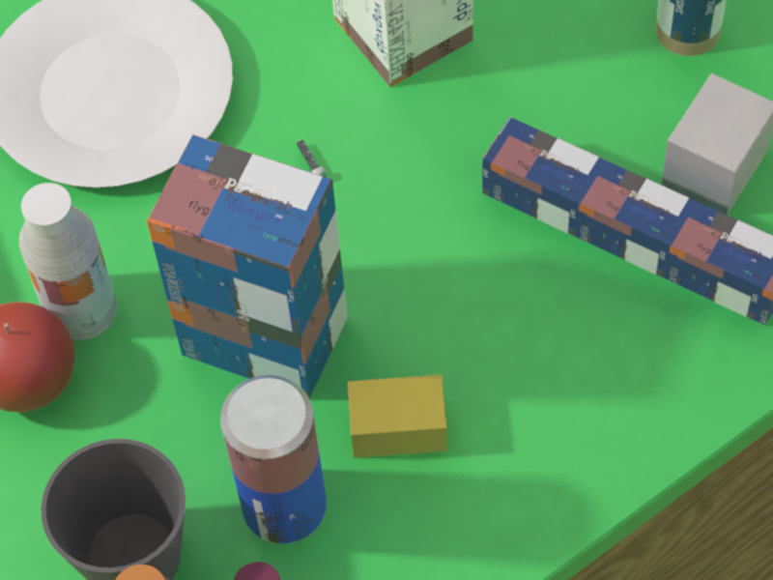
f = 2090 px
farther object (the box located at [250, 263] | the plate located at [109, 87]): The plate
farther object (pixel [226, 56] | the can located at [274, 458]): Pixel [226, 56]
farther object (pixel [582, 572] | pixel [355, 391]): Pixel [582, 572]
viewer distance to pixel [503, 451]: 1.32 m
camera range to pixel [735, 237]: 1.34 m
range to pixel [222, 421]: 1.19 m
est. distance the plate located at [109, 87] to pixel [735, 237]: 0.45 m
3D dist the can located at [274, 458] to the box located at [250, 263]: 0.11 m
